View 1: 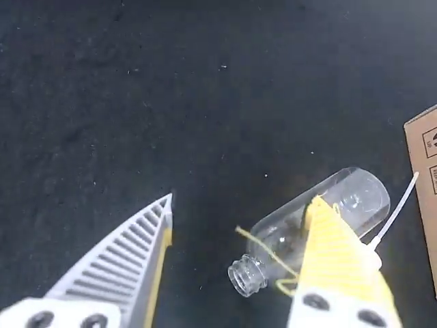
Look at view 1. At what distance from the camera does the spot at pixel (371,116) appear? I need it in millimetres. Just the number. 267
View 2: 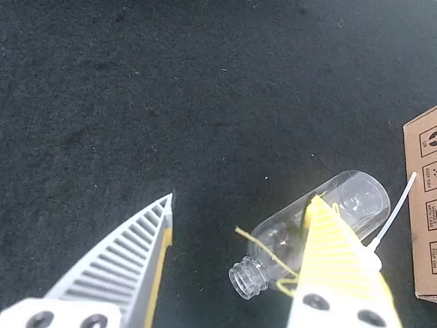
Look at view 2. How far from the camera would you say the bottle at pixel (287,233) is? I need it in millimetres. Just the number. 156
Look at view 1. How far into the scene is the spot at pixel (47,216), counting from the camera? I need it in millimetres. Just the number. 169
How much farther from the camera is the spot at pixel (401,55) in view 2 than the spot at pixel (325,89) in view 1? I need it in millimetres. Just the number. 50
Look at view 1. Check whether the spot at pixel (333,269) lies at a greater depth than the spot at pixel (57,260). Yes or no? no
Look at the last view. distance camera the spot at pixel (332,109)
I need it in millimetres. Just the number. 261
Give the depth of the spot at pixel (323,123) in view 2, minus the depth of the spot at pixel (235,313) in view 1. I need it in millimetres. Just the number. 76
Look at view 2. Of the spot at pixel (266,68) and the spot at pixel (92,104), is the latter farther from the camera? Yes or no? no
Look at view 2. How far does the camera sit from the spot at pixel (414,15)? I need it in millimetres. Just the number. 352
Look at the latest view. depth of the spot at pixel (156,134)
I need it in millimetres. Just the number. 207
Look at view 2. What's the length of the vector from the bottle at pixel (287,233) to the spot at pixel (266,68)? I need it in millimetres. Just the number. 153
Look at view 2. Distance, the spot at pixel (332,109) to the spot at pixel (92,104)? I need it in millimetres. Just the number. 188
